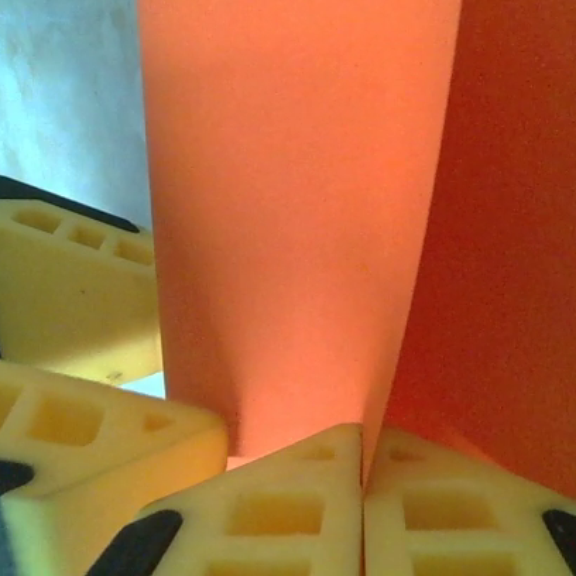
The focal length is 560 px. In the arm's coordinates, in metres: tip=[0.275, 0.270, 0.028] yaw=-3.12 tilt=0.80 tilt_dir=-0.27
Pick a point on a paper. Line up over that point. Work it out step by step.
Paper: at (283, 153)
Spot straight below the gripper: (402, 428)
Gap right in the image ≈ -0.015 m
Gap up in the image ≈ 0.049 m
Image right, in the arm's axes = (cos(yaw), sin(yaw)) = (cos(-3.12), sin(-3.12)) = (-1.000, -0.022)
Image up, in the arm's axes = (-sin(yaw), cos(yaw)) = (0.022, -1.000)
Move = gap right · image right + gap up · image up = -0.015 · (-1.000, -0.022) + 0.049 · (0.022, -1.000) = (0.016, -0.049) m
Target = tip + move = (0.275, 0.270) + (0.016, -0.049) = (0.291, 0.221) m
Length of the move = √(0.016² + (-0.049)²) = 0.052 m
Lined up before moving (within 0.02 m)? 0.052 ≥ 0.02, so no
